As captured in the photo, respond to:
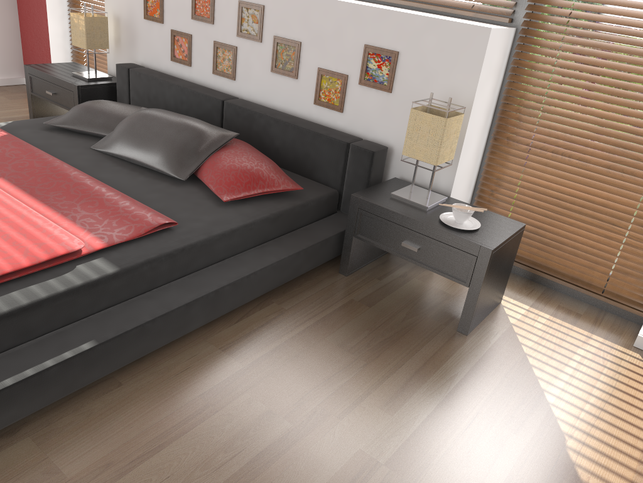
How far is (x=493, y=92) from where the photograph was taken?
271cm

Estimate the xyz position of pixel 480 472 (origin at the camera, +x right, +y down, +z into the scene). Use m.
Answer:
(0.50, 0.73, 1.75)

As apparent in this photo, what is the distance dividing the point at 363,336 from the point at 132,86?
2532 millimetres

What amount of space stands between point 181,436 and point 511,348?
1.41m

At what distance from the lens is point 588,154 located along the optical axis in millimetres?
2574

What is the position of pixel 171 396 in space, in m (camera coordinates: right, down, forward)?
(-0.51, 0.52, 1.88)

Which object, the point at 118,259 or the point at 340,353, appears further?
the point at 340,353

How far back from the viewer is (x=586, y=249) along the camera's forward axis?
2713 mm

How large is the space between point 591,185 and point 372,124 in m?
1.10

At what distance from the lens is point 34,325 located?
1755 mm

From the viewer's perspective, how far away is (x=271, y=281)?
2416 mm

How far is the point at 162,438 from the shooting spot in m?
1.71

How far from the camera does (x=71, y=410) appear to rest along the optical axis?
69.6 inches

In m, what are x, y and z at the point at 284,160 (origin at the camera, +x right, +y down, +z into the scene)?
(-0.21, -0.45, 3.13)

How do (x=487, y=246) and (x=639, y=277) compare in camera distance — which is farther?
(x=639, y=277)

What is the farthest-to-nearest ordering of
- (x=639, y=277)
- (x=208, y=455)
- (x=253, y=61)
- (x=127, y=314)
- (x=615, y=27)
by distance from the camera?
(x=253, y=61) > (x=639, y=277) > (x=615, y=27) > (x=127, y=314) > (x=208, y=455)

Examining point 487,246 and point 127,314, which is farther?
point 487,246

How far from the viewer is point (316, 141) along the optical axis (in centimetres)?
295

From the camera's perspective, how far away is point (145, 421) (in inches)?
69.5

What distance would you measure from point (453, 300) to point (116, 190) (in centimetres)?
164

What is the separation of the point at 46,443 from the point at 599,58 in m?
2.64

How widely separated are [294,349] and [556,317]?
4.30 ft

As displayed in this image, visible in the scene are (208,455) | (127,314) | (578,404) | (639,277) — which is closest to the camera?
(208,455)
